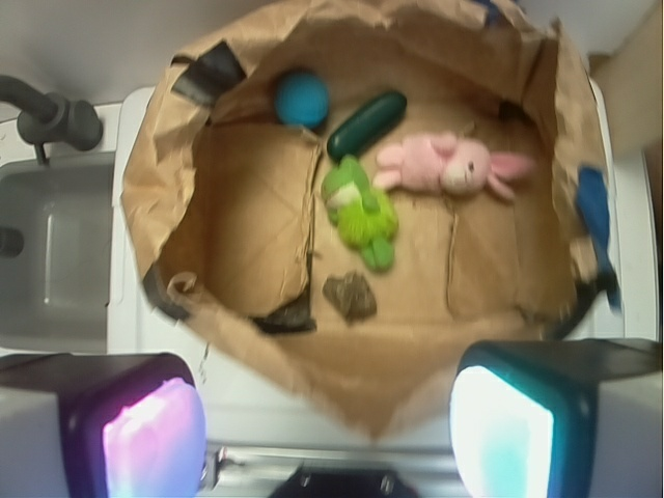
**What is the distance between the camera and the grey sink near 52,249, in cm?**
The grey sink near 52,249 sits about 31.4 centimeters away.

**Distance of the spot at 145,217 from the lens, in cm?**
Estimated at 15.9 centimeters.

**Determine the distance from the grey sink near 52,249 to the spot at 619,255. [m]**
About 0.499 meters.

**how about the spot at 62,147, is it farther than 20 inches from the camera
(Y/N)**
N.

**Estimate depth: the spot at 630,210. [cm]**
Close to 25.4 centimeters.

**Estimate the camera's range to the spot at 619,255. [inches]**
About 9.9 inches.

